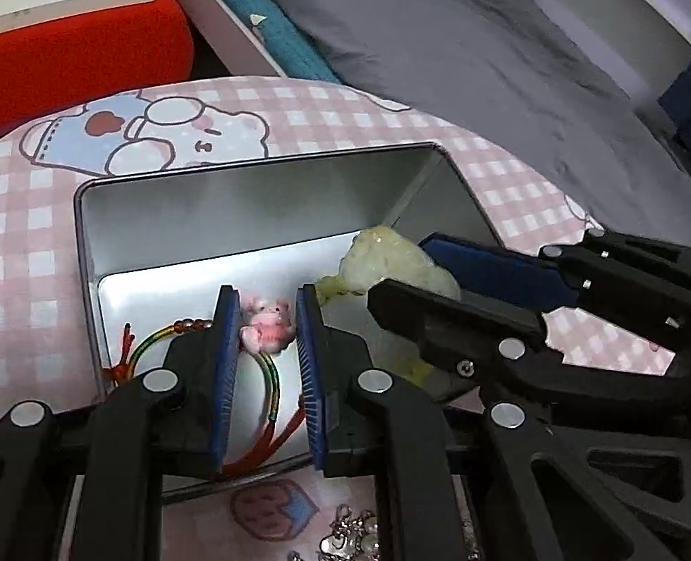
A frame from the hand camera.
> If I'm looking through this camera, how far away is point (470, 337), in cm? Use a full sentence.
From where the picture was taken, point (470, 337) is about 11.6 centimeters away.
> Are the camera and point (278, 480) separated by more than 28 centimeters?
no
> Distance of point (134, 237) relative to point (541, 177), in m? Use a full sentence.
Going straight from point (541, 177) to point (134, 237) covers 0.295 meters.
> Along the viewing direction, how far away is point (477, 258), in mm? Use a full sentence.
From the lens, point (477, 258) is about 145 millimeters away.
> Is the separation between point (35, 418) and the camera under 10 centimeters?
yes
